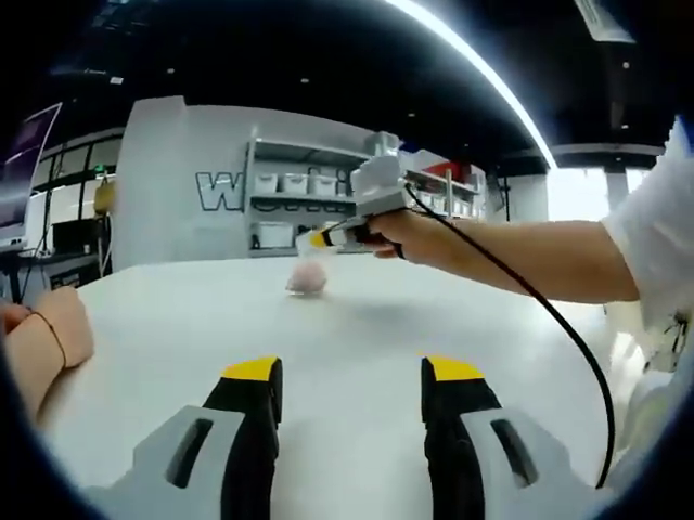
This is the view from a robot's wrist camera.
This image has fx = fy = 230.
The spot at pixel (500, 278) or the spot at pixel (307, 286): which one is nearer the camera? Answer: the spot at pixel (500, 278)
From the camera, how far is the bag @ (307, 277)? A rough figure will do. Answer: ~39 centimetres
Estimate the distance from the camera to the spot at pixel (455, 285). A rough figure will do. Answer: ~51 centimetres
